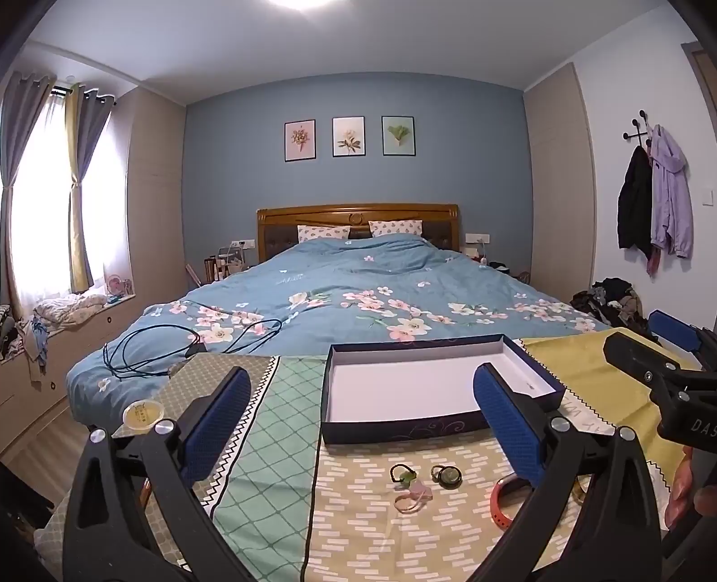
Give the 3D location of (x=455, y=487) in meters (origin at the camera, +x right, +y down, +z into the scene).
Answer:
(0.086, 0.176, 0.191)

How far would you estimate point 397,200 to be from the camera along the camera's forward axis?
2.36m

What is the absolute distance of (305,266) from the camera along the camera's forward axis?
1686 millimetres

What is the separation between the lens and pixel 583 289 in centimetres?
164.0

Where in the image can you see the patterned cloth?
(359, 530)

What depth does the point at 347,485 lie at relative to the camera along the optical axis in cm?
20.3

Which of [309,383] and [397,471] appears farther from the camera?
[309,383]

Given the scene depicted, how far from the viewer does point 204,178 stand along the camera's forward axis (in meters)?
2.35

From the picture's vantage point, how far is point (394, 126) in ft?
7.19

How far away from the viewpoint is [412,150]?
2.25 meters

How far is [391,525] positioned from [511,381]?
273 millimetres

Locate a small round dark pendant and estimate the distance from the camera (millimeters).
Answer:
(445, 477), 198 millimeters

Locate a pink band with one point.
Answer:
(411, 497)

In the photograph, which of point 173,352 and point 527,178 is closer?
point 173,352

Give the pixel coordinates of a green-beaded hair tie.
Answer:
(402,474)

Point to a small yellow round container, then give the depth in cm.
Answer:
(143,414), 22.1 cm

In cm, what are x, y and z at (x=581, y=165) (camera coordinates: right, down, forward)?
(174.2, -98.1, 147.4)

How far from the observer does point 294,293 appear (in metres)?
1.05

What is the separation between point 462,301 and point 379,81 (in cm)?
229.0

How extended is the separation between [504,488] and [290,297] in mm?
967

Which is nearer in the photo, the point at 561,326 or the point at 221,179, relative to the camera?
the point at 561,326

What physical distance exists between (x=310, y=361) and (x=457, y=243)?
2.20m
